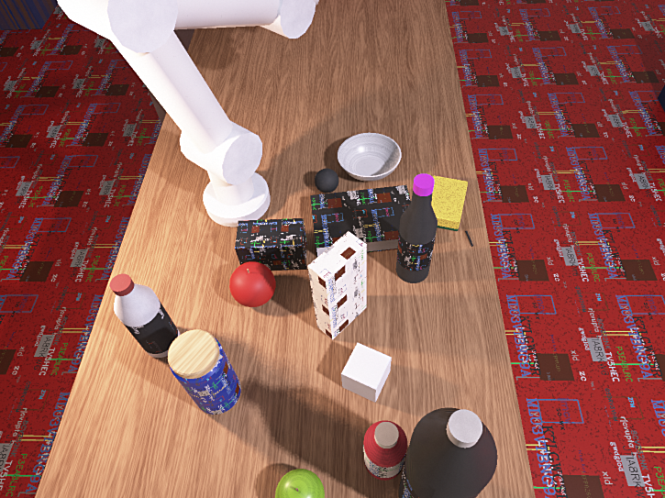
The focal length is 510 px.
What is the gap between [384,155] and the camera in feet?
3.60

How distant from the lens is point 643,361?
1.47 meters

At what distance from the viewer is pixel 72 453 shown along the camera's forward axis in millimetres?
769

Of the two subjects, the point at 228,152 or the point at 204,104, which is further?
the point at 228,152

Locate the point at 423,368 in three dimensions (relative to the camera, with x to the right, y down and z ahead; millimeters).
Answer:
(146, 192, 821)

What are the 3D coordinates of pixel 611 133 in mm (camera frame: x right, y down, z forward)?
(1109, -460, 2039)

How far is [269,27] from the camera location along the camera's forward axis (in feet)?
3.17

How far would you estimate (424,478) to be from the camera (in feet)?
1.66

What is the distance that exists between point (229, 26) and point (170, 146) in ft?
1.33

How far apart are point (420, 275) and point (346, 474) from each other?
0.35 metres

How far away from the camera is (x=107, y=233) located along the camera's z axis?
1868mm

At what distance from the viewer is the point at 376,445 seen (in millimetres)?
650

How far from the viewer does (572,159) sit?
1967 millimetres

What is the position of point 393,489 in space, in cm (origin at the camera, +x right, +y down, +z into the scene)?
(8.7, 33.9, 71.6)

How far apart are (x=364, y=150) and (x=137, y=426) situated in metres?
0.69

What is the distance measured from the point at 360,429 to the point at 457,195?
48.3 centimetres

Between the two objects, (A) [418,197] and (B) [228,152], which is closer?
(A) [418,197]

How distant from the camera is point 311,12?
0.98m

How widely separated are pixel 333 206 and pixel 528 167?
1238 millimetres

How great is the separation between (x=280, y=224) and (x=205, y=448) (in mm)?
389
